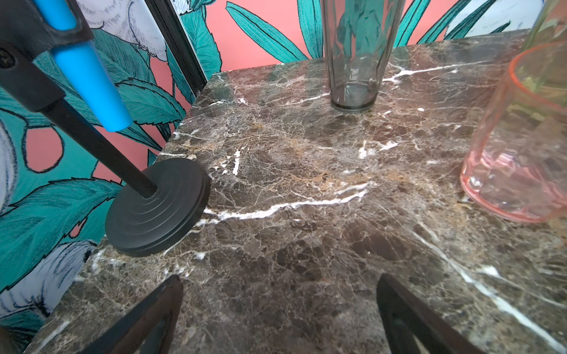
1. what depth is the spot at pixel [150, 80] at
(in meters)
0.35 m
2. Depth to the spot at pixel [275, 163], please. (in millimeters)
237 mm
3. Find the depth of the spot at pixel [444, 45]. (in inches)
13 in
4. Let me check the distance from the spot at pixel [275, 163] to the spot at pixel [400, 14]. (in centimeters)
19 cm
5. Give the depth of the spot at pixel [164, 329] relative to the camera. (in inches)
3 in
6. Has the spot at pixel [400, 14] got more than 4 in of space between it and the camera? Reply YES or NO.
YES
